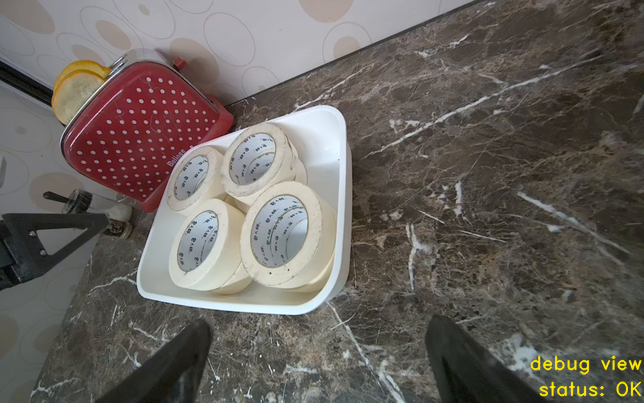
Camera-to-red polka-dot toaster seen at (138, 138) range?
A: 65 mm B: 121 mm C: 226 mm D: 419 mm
D
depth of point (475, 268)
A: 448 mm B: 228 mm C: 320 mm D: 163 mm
B
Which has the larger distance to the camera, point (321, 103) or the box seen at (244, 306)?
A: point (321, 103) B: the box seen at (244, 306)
A
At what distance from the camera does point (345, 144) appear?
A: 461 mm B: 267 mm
B
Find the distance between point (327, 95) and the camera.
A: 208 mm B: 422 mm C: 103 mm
B
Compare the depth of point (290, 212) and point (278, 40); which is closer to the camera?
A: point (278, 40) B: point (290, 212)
B
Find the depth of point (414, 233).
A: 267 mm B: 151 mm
A
